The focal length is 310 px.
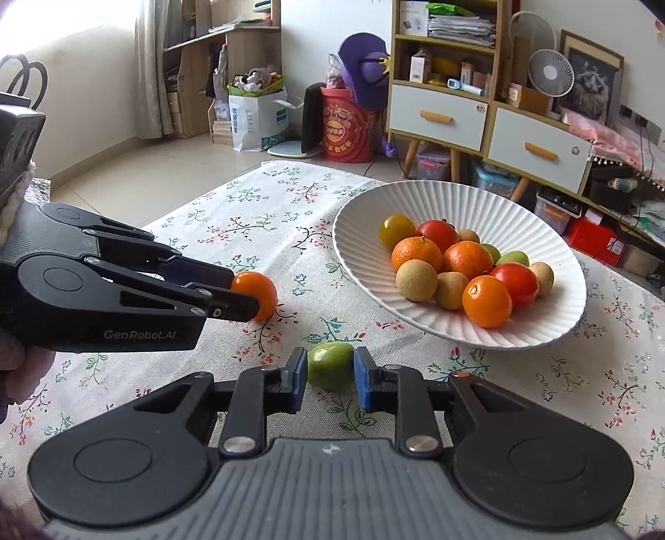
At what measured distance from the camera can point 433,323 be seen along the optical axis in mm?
164

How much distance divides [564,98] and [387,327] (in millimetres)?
1215

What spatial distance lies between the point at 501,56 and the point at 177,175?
4.739ft

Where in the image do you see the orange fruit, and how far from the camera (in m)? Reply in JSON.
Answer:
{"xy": [262, 291], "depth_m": 0.197}

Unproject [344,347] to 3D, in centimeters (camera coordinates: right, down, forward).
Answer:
(0.8, 3.6, 16.9)

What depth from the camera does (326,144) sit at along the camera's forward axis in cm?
130.0

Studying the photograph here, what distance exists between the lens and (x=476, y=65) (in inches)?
34.09

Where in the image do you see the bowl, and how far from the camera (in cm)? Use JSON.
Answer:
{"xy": [353, 258], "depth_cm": 20.9}

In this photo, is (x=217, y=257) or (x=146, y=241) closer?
(x=146, y=241)

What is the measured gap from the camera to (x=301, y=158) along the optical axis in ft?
4.385

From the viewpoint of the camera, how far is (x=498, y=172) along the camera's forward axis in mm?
996

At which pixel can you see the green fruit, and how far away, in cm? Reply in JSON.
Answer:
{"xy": [331, 366], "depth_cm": 16.3}

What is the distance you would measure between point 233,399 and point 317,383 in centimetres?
10.1

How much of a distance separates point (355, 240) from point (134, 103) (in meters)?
2.327

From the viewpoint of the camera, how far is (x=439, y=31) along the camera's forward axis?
0.727 m

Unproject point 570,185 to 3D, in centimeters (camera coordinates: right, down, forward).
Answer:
(81.5, -32.8, 77.4)

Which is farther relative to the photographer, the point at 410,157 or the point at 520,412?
the point at 410,157

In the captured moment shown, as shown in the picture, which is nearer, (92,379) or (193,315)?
(193,315)

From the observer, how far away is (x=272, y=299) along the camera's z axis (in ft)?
0.665

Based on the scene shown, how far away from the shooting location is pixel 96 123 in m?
1.436
